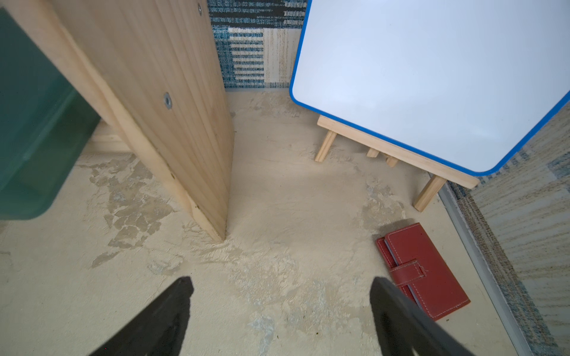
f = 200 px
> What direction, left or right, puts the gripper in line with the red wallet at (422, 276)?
right
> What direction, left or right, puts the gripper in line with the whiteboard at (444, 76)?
right
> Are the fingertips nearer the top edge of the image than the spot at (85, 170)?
no
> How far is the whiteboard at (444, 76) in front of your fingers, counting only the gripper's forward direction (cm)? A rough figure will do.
roughly 20 centimeters
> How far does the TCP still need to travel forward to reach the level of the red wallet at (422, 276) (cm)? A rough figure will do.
roughly 12 centimeters
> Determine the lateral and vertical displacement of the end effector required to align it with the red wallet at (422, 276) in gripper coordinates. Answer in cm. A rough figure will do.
right 19 centimeters, then down 14 centimeters
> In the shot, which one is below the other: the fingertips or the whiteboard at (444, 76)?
the fingertips
